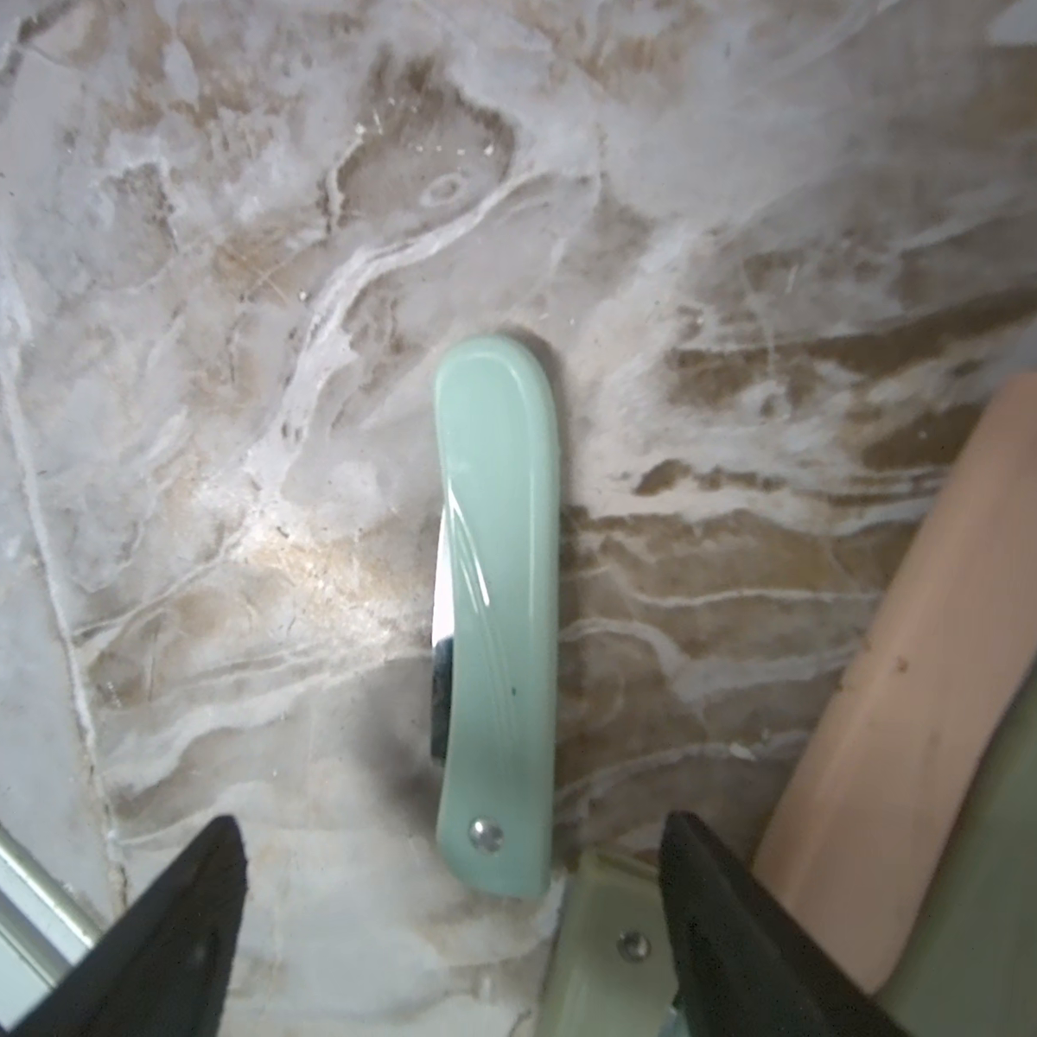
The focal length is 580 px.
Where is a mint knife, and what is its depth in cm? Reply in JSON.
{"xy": [496, 611], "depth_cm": 10.6}
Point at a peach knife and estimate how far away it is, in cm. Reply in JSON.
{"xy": [968, 646], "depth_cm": 9.1}
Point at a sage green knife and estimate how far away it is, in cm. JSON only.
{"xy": [606, 932], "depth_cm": 10.9}
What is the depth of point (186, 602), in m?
0.13
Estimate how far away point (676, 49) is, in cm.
10.2
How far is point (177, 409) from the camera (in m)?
0.13
